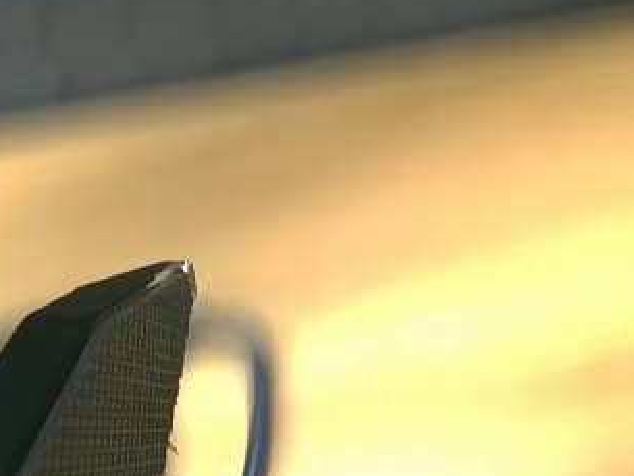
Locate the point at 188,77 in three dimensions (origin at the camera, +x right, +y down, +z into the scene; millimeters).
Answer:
(-42, -53, 274)

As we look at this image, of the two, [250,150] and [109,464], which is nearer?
[109,464]

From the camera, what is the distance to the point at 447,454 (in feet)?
0.690

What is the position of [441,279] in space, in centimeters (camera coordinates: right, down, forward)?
(3.6, 1.2, 23.2)

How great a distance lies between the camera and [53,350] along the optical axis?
0.077 metres

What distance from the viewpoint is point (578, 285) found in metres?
0.229

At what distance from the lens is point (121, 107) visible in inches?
11.00

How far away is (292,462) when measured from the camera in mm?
212

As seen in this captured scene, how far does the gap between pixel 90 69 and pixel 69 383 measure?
0.680 ft

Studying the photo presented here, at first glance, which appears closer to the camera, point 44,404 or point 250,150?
point 44,404

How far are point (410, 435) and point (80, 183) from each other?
0.121 m

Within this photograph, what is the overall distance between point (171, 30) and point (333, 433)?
0.130m

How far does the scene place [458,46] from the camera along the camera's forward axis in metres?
0.269

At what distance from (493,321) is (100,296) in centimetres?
15.4

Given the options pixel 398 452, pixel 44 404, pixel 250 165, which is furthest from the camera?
pixel 250 165

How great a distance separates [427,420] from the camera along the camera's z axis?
0.704ft

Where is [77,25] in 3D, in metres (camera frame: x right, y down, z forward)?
(-0.069, -0.062, 0.247)

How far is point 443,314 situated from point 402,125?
0.209 ft

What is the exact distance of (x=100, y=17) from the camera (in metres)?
0.245

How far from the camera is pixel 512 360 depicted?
8.66 inches

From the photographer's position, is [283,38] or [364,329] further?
[283,38]

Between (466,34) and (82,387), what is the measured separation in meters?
0.229

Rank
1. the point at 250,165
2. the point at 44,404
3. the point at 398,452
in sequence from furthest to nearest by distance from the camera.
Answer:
the point at 250,165 > the point at 398,452 > the point at 44,404
